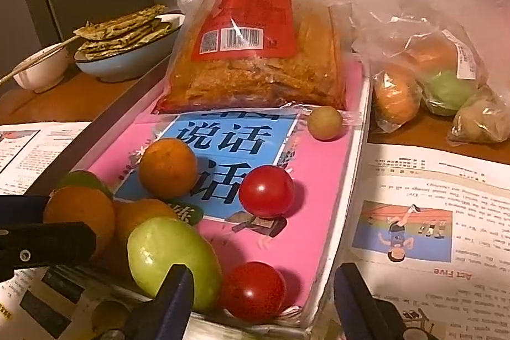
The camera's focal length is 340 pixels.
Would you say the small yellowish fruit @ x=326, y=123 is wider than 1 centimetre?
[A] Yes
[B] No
[A]
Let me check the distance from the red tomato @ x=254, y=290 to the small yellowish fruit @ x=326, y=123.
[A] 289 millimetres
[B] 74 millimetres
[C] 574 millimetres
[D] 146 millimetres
[D]
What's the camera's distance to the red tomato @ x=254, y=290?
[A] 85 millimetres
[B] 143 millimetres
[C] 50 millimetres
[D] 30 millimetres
[B]
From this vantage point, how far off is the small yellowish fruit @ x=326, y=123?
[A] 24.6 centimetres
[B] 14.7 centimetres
[A]
